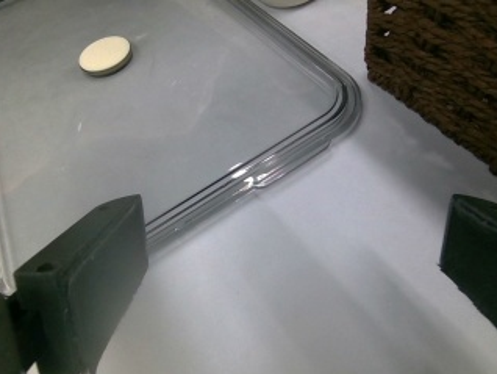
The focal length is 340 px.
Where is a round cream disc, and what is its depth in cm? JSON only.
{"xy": [103, 58], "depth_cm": 22.1}
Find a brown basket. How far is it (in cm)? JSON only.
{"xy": [486, 63], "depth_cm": 12.2}
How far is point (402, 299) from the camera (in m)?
0.122
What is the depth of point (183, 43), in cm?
22.5
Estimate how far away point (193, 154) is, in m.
0.173
